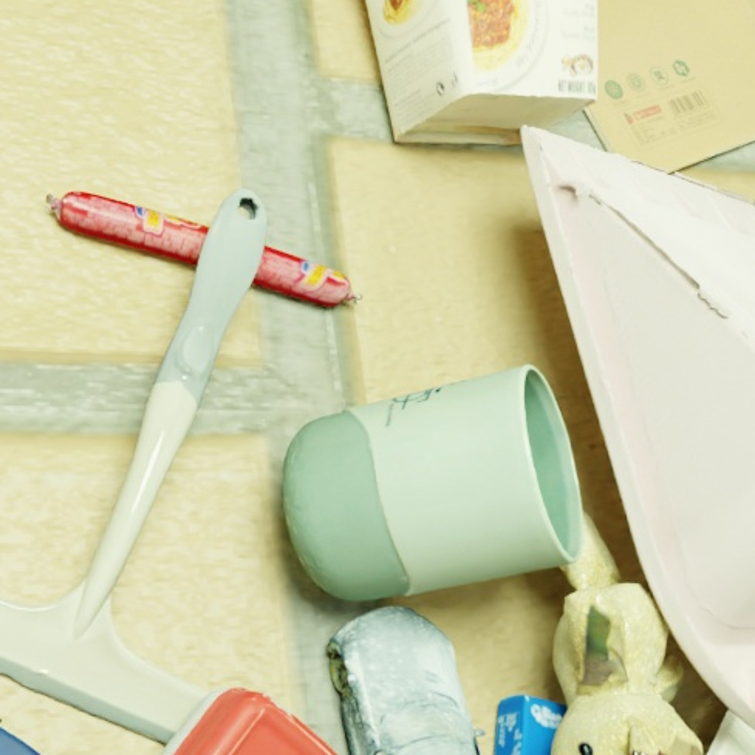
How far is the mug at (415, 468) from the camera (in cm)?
60.0
